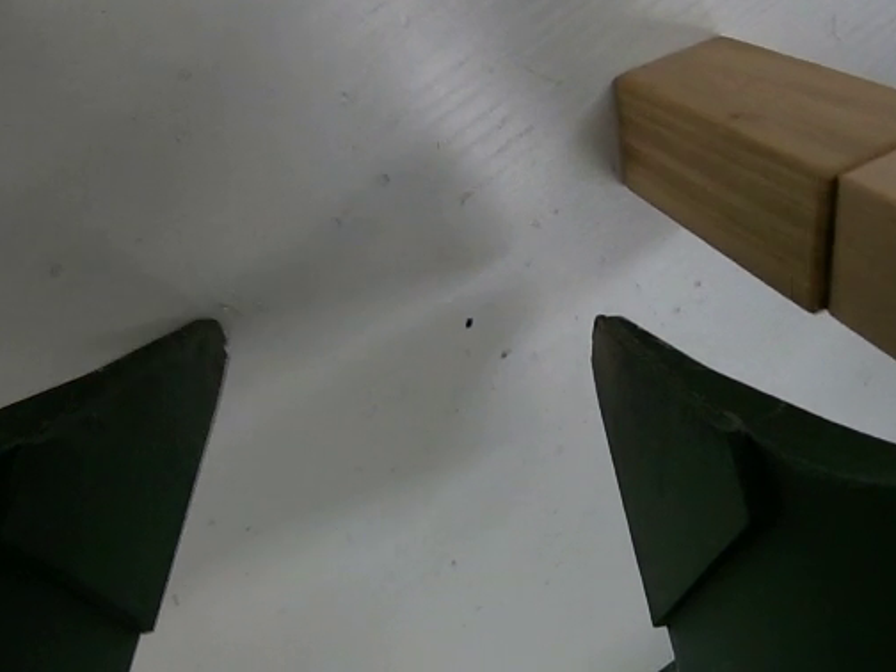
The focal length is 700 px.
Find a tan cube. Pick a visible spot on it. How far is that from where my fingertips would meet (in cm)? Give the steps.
Where the fingertips would meet: at (400, 331), depth ≈ 14.9 cm
Tan cube: at (740, 134), depth ≈ 12.4 cm
Ahead = object depth - fingertip depth = 12.4 - 14.9 = -2.5 cm
Right of the fingertips ≈ 6.2 cm
Down from the fingertips ≈ -3.8 cm
Total distance = √(ahead² + right² + down²) = √((-2.5)² + 6.2² + (-3.8)²) = 7.7 cm
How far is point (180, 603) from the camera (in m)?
0.188
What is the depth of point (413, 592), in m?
0.221
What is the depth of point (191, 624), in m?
0.194
